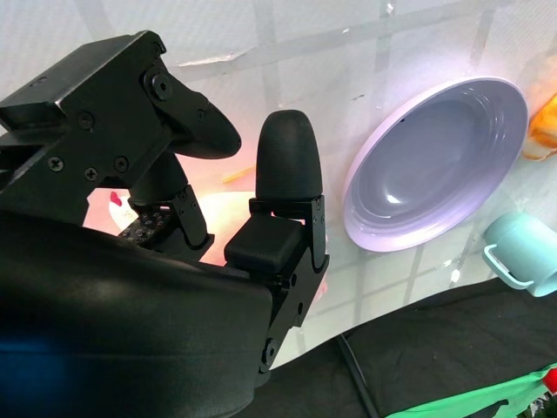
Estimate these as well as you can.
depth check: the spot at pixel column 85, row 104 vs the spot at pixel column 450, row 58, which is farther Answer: the spot at pixel column 450, row 58
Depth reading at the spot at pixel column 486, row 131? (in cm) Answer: 32.8 centimetres
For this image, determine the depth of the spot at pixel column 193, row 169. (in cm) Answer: 26.0 centimetres
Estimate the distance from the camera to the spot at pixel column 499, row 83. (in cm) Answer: 27.9 centimetres
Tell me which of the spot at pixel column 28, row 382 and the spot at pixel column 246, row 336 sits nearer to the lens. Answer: the spot at pixel column 28, row 382
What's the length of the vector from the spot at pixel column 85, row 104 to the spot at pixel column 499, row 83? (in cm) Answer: 31.5 centimetres
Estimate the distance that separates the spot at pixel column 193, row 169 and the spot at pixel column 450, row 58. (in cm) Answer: 22.5 centimetres
